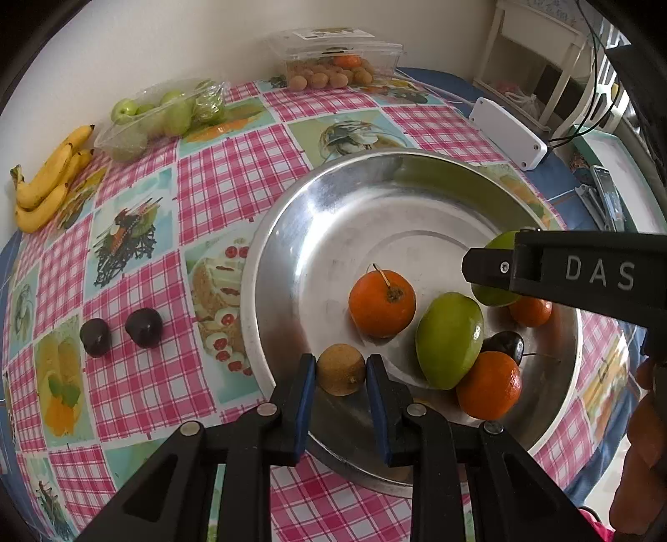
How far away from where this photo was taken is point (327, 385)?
4.31 inches

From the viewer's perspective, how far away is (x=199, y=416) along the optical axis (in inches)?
4.92

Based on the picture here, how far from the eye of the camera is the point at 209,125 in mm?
231

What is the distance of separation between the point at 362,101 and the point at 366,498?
0.385m

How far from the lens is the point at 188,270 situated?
16.0 cm

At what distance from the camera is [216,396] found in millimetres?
131

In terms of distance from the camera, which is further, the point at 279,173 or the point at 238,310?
the point at 279,173

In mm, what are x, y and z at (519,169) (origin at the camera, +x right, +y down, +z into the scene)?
(227, -156, 234)

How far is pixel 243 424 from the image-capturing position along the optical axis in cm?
6.6

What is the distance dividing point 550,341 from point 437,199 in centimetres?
14.5

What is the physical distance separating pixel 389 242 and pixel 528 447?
164 millimetres

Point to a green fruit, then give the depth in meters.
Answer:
[449, 340], 0.116 meters

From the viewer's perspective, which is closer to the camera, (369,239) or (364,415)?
(364,415)

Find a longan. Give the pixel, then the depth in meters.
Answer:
[341,369], 0.108 meters

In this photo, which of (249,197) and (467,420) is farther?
(249,197)

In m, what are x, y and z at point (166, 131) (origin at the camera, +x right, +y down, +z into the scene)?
(-0.207, -0.195, 0.210)

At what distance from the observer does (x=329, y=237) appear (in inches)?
6.73

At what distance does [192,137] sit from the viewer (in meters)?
0.221

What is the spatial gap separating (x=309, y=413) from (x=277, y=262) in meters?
0.087

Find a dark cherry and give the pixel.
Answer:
[507, 346]
